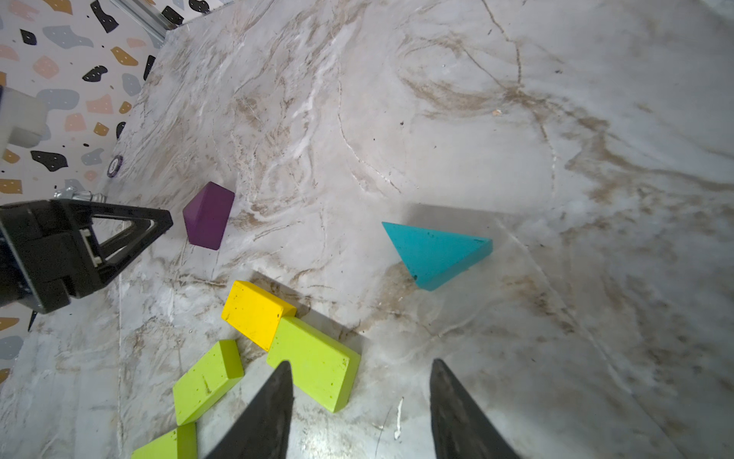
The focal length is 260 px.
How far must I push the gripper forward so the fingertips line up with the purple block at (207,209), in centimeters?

15.9 cm

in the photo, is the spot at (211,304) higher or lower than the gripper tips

higher

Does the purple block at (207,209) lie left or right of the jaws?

left

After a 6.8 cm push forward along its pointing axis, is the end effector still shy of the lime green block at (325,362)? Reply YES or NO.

NO

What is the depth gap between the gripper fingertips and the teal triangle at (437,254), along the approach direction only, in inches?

1.9 in

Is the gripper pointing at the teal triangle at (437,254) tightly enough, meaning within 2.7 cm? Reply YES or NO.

NO

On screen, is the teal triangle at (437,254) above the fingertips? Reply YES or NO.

YES

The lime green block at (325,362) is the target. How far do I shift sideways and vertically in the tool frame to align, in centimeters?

left 2.3 cm, then down 4.9 cm

